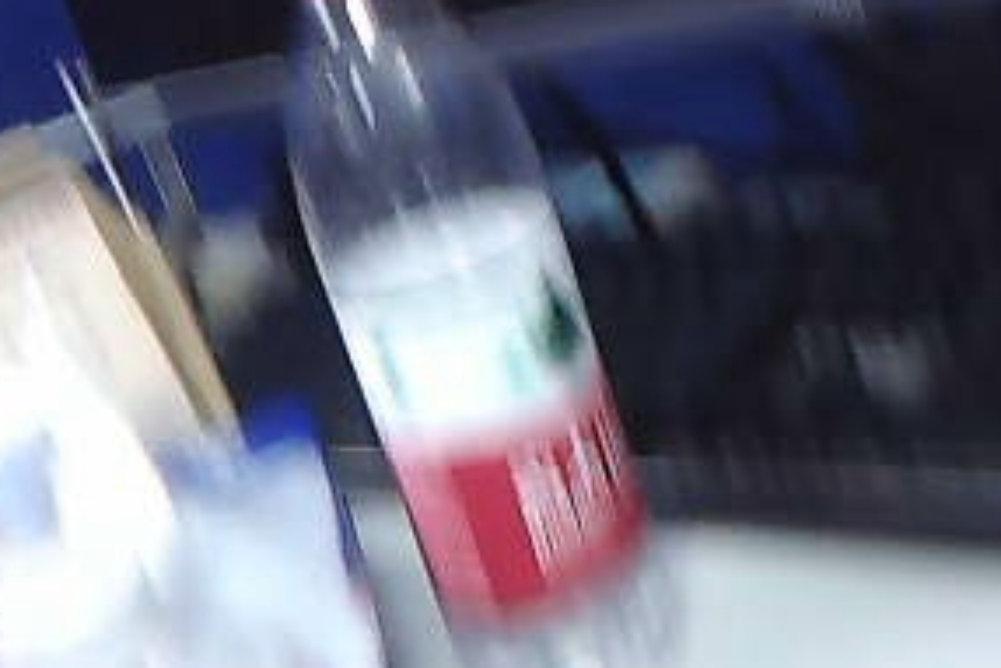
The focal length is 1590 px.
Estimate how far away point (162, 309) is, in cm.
59.8
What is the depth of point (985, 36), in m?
0.56
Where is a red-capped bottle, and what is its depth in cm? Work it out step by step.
Pixel: (428, 211)
Opposite edges: (345, 330), (569, 260)
Size in the image = √((569 − 345)² + (330 − 260)²) = 235 px
True size ≈ 6.0 cm
Distance from the camera = focal length × true size ÷ size in the image = 1590 × 6.0 ÷ 235 = 40.6 cm
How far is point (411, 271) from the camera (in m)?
0.39
